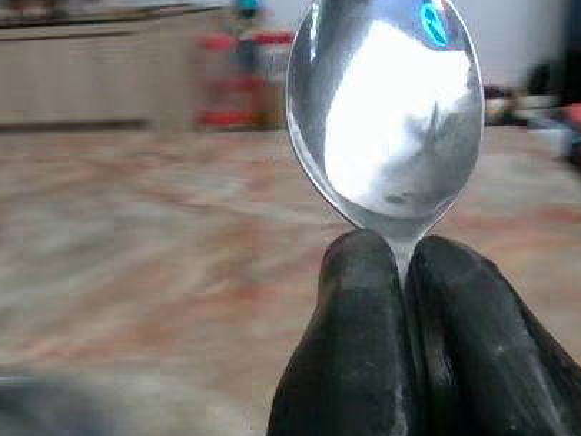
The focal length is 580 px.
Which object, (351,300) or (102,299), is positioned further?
(102,299)

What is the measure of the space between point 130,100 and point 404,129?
934 millimetres

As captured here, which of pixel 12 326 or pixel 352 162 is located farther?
pixel 12 326

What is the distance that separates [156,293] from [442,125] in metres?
0.338

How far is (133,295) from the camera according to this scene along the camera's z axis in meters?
0.423

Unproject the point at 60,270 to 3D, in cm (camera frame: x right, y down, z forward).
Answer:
(-17.9, 4.1, 46.9)

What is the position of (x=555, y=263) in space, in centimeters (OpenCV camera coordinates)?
(20.0, 3.4, 41.7)

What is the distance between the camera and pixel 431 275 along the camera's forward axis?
0.078 metres

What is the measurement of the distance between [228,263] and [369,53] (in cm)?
35.6

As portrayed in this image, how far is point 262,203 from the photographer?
0.582 m

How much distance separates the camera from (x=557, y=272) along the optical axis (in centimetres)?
40.4

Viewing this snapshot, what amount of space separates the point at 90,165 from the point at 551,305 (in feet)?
2.124

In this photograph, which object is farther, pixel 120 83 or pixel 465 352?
pixel 120 83

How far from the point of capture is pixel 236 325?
377mm

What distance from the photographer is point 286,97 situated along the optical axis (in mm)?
116

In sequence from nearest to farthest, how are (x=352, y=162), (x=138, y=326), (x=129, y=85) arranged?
(x=352, y=162) → (x=138, y=326) → (x=129, y=85)

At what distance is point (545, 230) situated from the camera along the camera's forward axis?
18.54 inches

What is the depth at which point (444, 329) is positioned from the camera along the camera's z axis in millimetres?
70

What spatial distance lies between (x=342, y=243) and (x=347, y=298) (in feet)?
0.066

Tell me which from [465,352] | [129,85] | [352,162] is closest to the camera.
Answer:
[465,352]

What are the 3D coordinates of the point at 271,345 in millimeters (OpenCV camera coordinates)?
(-11, 77, 354)

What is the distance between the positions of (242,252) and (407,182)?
368mm

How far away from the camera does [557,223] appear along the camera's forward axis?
48.1 centimetres
